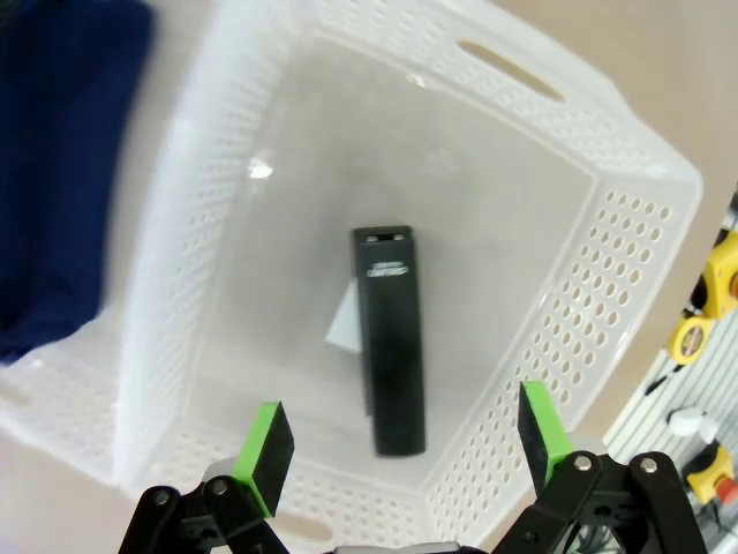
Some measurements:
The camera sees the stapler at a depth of 19.8 cm.
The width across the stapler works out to 2.9 cm.
